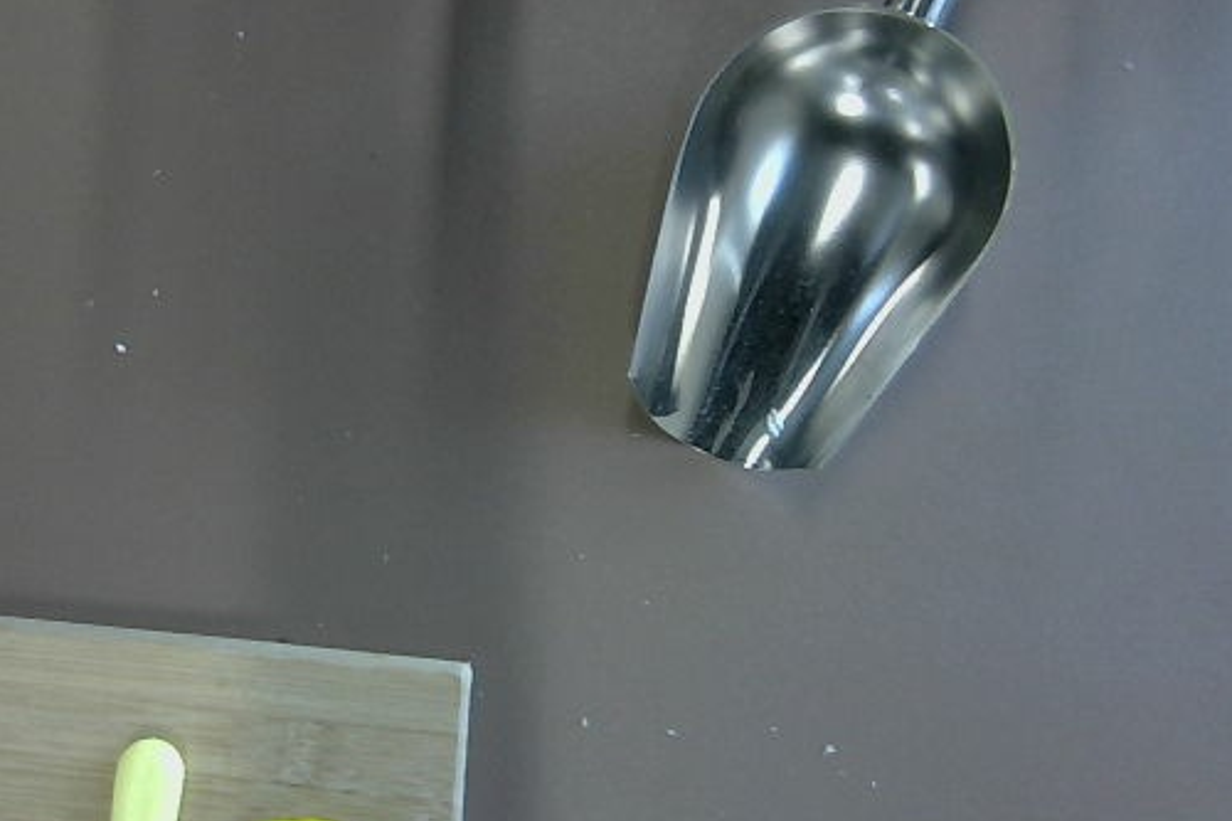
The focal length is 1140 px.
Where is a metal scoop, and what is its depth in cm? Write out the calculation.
Position in the image: (826, 247)
Endpoints: (759, 34), (1004, 204)
Apparent size = √((1004 − 759)² + (204 − 34)²) = 298 px
Actual size ≈ 9.0 cm
Depth = focal length × actual size / apparent size = 1140 × 9.0 / 298 = 34.4 cm
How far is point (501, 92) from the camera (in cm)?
39.7
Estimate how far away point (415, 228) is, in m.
0.398
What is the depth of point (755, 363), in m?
0.367
